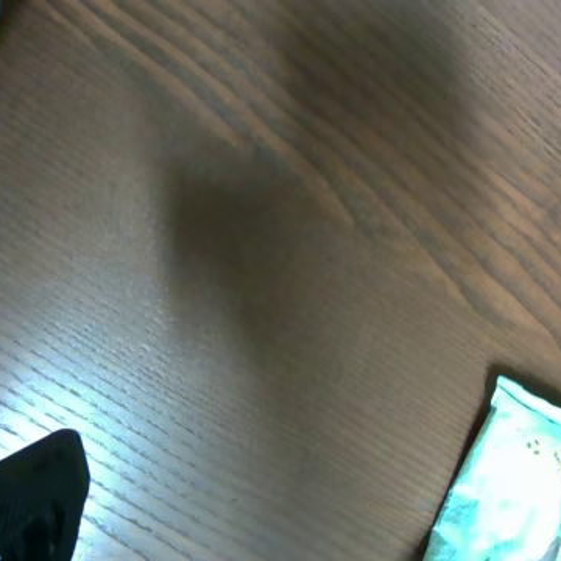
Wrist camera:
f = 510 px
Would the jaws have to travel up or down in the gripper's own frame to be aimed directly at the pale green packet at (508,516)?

down

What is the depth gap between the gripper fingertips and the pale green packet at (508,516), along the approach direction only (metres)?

0.095 m

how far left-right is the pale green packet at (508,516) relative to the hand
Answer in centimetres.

8.9 cm to the right

